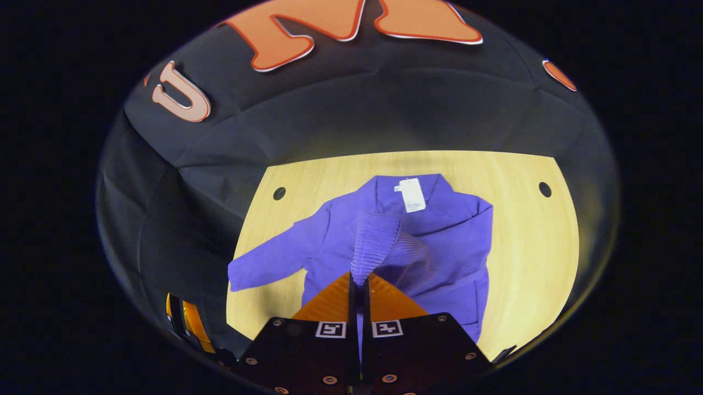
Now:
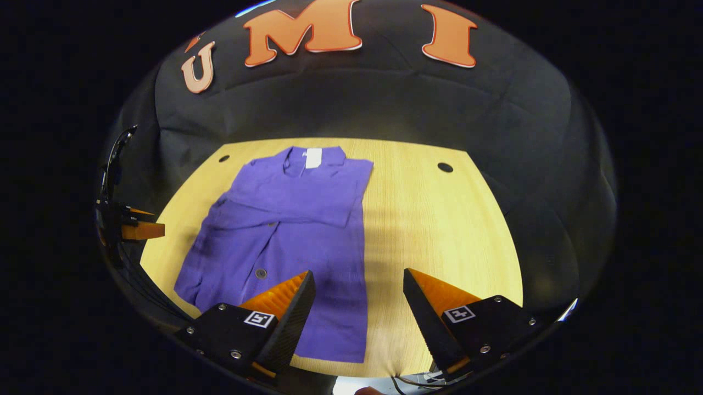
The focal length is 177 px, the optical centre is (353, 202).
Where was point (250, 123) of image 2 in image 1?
[299, 144]
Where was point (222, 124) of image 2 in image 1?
[258, 150]
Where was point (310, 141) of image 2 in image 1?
[390, 158]
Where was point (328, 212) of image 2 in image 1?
[458, 281]
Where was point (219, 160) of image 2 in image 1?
[274, 195]
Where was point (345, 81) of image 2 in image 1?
[449, 87]
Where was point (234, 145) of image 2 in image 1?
[284, 167]
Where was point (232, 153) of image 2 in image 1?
[288, 183]
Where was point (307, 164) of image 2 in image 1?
[407, 206]
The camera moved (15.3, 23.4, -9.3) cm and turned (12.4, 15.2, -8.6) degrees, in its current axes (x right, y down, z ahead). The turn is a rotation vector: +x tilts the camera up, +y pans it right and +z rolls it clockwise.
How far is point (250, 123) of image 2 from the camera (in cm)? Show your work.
In image 1: (299, 144)
Lens distortion: too large to triangulate
Estimated depth ≈ 54.9 cm
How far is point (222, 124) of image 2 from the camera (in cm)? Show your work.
In image 1: (258, 150)
Lens distortion: too large to triangulate
Estimated depth ≈ 53.2 cm
